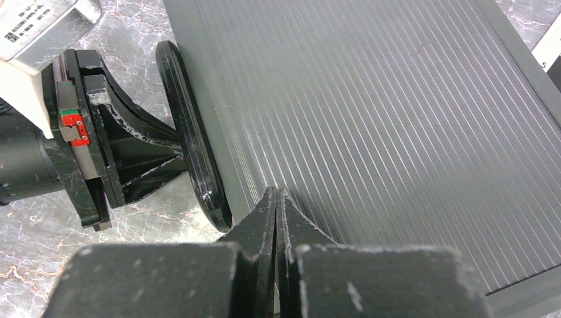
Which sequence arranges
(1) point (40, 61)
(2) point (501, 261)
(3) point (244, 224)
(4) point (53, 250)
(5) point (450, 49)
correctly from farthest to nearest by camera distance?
(4) point (53, 250)
(5) point (450, 49)
(2) point (501, 261)
(1) point (40, 61)
(3) point (244, 224)

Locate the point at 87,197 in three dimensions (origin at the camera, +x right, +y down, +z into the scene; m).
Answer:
(-0.115, 0.022, 0.171)

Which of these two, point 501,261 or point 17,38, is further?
point 501,261

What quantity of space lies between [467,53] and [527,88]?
39 millimetres

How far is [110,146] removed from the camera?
0.583 ft

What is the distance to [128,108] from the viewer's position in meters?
0.18

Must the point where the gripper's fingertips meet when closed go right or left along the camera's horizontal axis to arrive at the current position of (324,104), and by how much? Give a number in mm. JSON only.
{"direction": "right", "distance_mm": 28}

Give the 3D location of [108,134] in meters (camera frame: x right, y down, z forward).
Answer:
(-0.101, -0.015, 0.169)

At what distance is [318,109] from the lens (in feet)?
0.54

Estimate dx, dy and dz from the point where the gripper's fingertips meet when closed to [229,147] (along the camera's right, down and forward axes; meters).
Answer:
(-0.026, -0.024, 0.010)

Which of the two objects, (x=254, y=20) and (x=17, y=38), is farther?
(x=254, y=20)

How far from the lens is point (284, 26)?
17.7cm

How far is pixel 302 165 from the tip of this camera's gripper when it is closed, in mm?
21

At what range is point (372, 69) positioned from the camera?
16.9cm

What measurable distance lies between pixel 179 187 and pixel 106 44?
0.578ft

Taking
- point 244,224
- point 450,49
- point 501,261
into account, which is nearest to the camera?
point 244,224

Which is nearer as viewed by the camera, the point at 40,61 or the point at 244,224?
the point at 244,224

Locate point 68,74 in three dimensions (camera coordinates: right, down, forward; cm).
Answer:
(-11.3, -4.6, 15.2)

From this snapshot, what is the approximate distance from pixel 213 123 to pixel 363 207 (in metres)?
0.10

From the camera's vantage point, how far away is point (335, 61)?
170 mm

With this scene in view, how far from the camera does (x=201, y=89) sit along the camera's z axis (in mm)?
171

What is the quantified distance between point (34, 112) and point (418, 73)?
19.8 centimetres

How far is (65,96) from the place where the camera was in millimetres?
140

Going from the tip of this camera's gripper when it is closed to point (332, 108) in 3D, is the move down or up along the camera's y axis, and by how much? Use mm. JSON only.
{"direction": "up", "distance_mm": 46}

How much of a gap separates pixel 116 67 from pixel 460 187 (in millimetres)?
317

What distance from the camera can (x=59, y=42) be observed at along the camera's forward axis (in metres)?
0.11

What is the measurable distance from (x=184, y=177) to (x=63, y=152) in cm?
12.0
